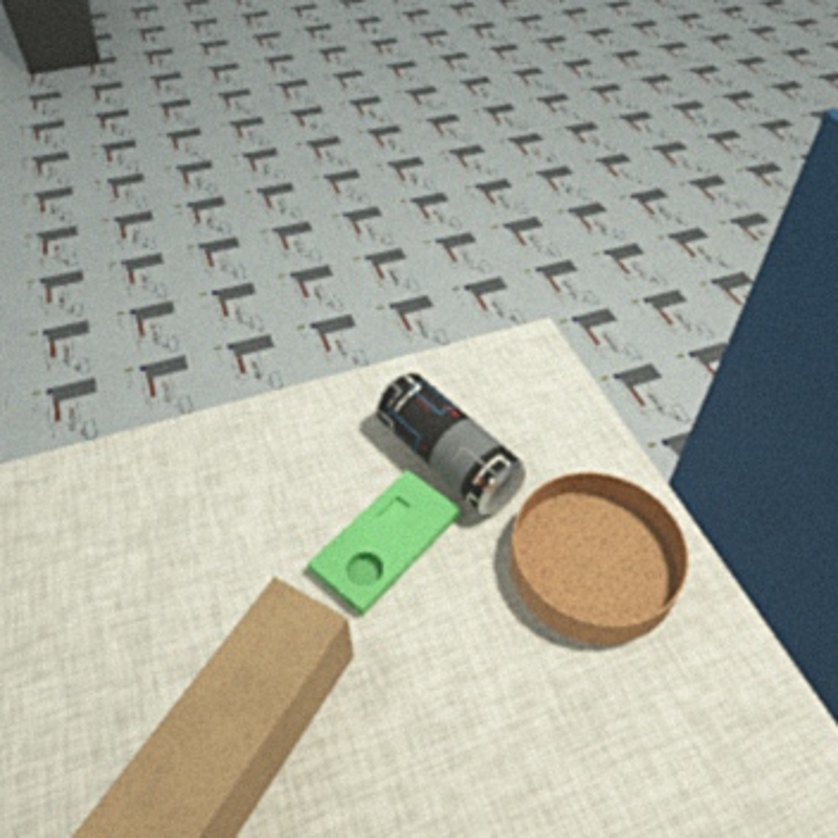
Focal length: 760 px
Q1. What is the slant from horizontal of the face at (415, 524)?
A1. About 1 degree

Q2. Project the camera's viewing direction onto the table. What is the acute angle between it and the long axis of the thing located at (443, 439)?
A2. About 41 degrees

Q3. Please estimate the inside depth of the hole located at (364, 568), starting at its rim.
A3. About 1.0 centimetres

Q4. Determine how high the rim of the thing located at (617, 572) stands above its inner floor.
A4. About 2.7 centimetres

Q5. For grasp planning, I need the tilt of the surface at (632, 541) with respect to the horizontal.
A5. About 0 degrees

